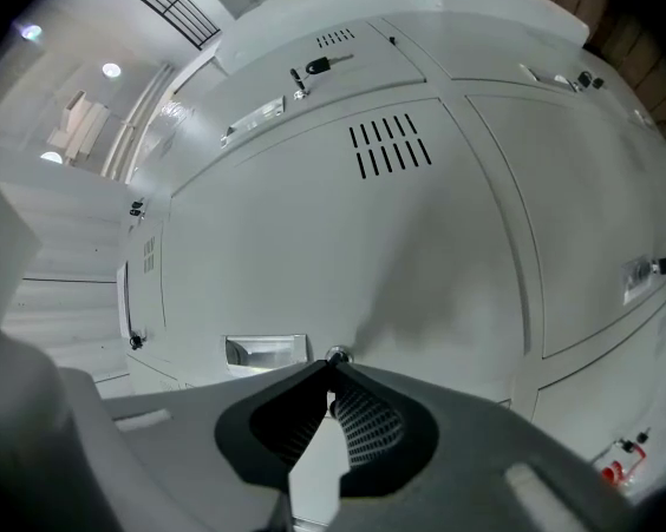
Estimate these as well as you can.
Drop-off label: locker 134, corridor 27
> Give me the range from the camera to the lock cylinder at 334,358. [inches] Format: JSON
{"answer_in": 5.2}
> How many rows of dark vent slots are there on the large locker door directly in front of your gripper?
Two rows
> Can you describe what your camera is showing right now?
A wide-angle view shows your black gripper fingers in front of a bank of pale grey metal lockers with vent slots, recessed handles and keys in some of the locks, with ceiling lights at the upper left.
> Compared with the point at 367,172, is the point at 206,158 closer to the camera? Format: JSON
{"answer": false}
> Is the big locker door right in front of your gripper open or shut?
The locker door is shut.
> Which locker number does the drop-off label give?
Locker 134
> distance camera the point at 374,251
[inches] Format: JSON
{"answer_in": 5.2}
